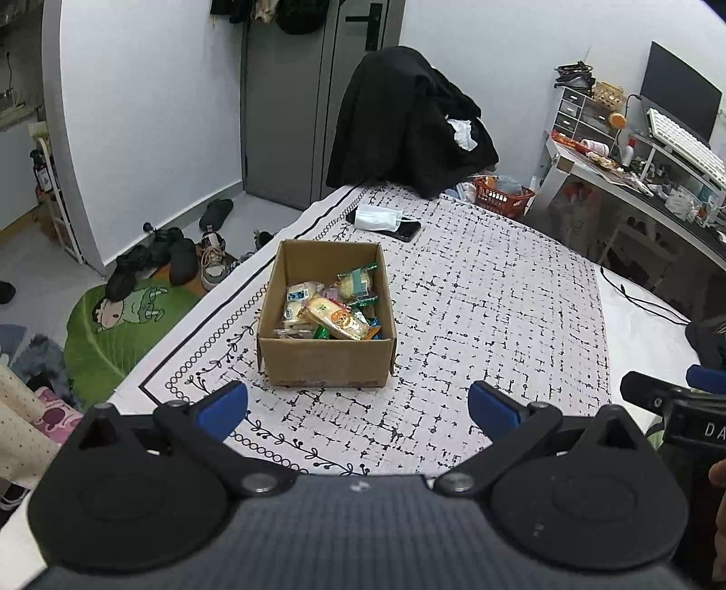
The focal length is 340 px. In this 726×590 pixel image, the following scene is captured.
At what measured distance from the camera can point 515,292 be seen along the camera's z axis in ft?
1.910

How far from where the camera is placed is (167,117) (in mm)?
1079

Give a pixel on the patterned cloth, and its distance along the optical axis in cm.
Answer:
(477, 291), 57.9 cm

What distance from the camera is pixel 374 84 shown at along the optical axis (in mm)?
702

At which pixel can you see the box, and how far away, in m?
(327,363), 0.377 m

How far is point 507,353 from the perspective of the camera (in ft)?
1.543

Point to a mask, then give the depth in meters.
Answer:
(379,218), 0.667 meters

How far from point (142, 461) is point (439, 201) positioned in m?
0.833

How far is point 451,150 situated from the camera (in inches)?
32.52

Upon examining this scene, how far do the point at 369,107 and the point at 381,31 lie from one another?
60.3cm

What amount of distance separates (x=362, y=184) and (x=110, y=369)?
0.939 m

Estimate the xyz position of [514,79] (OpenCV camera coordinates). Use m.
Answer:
(0.532, -0.760, 0.877)

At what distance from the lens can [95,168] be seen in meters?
0.883

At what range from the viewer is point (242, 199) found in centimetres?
168.6

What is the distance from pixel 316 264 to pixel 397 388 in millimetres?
226

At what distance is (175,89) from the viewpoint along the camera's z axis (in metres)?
1.042

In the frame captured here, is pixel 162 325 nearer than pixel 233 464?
No

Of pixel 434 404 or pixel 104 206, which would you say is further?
pixel 104 206

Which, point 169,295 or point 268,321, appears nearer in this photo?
point 268,321

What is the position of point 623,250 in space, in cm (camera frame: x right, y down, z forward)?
(104.6, -20.5, 102.0)
